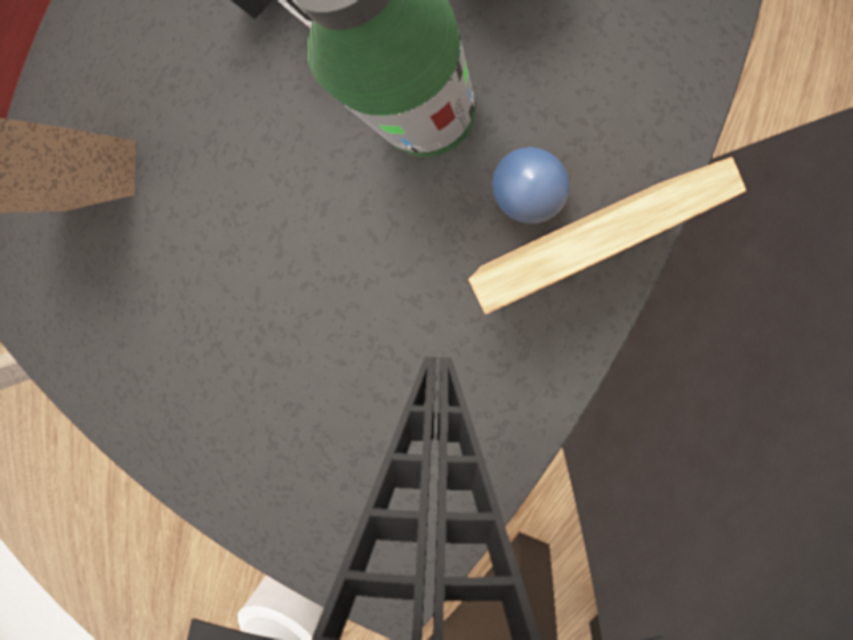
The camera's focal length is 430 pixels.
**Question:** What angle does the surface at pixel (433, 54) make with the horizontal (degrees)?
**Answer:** 60

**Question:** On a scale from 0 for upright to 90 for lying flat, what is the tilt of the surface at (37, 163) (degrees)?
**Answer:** 0

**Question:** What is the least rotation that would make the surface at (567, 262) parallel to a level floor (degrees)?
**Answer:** 0

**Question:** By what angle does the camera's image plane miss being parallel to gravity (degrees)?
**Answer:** 76

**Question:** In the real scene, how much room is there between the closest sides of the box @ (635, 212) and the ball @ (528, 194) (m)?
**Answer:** 0.008

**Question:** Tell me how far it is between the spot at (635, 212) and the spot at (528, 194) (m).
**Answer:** 0.069

